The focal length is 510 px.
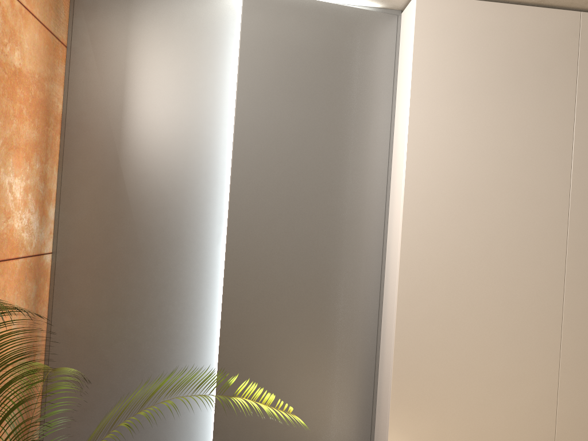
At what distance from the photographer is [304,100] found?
2420 mm

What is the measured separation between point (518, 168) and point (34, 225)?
218cm

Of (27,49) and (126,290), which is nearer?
(27,49)

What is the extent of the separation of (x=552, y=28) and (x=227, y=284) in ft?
6.33

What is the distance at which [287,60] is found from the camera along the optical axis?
2396 mm

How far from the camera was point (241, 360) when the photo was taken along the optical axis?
7.71 ft

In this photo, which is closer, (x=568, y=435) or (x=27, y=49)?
(x=27, y=49)

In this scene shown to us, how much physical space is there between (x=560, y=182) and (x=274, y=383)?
1640mm

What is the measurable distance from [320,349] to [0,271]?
4.62ft

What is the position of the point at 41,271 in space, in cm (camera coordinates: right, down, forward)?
(-113, 23, 228)

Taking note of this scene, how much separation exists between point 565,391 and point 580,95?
140cm

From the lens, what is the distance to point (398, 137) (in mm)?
2464

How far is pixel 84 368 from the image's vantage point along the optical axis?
7.88 ft

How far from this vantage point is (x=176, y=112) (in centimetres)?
244

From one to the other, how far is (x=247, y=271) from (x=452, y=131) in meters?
1.14

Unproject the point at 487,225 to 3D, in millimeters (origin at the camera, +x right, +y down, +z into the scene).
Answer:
(893, 25, 2354)

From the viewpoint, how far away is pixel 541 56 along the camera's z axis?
238 cm

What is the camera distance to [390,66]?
2.54 meters

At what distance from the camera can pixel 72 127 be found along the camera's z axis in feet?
7.87

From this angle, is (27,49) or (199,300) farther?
(199,300)

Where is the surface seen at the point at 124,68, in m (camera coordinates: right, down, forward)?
(-0.81, -0.73, 2.42)
